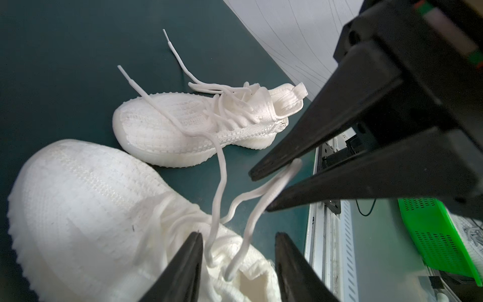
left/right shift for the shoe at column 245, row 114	Right by 0.8cm.
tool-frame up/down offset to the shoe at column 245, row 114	Up by 2.8cm.
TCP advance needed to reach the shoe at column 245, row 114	13.4cm.
